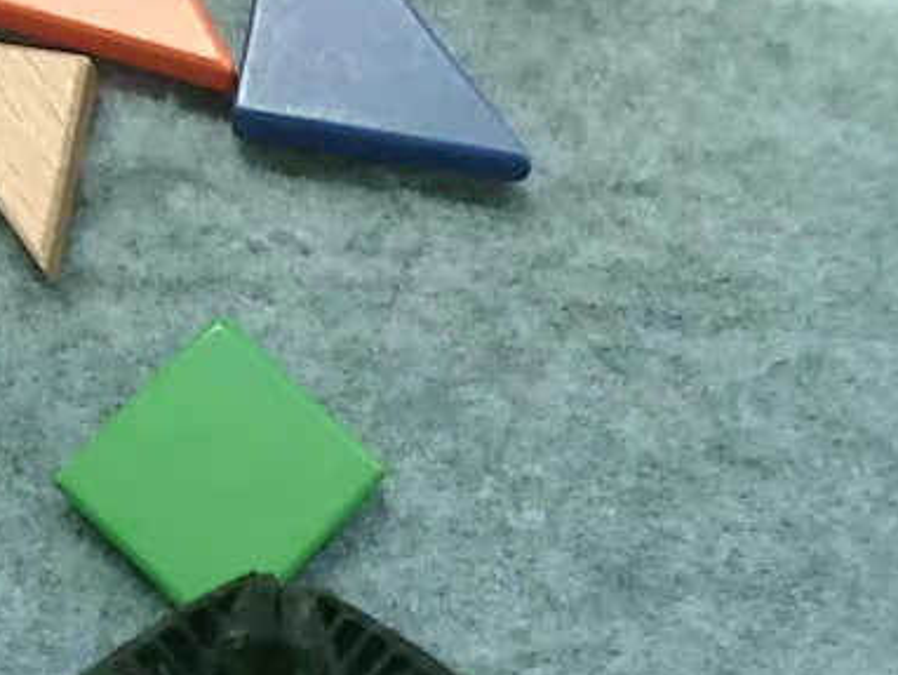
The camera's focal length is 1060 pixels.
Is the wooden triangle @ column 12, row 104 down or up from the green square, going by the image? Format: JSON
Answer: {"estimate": "up"}
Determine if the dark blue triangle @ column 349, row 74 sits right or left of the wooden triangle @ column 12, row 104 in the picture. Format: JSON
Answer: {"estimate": "right"}
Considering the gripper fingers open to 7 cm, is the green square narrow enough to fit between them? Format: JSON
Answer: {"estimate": true}
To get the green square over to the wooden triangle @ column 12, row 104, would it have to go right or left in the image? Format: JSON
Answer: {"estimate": "left"}
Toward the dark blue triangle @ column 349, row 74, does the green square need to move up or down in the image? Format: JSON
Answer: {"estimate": "up"}
